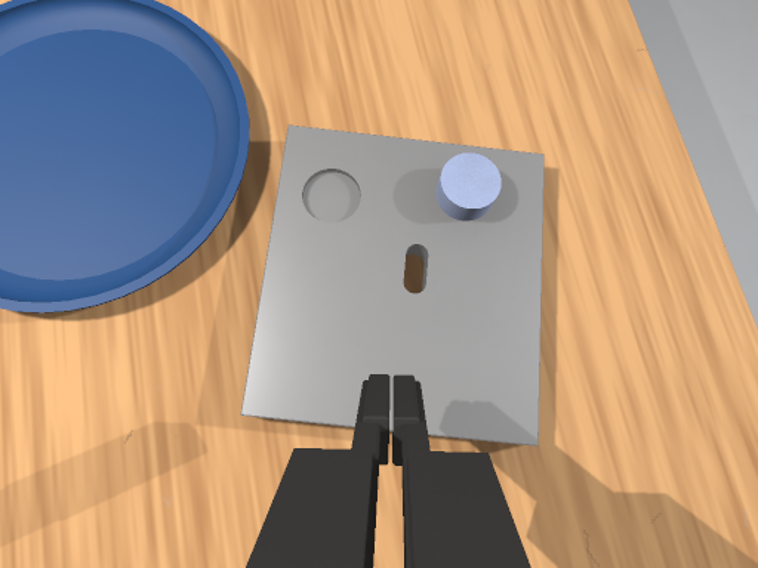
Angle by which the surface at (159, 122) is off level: 0 degrees
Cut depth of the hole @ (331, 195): 0.3cm
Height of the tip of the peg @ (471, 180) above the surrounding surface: 1.3cm
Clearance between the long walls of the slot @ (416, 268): 0.9cm
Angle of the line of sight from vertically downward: 15 degrees
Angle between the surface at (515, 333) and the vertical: 90 degrees
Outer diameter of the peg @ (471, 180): 2.5cm
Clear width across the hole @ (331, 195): 2.5cm
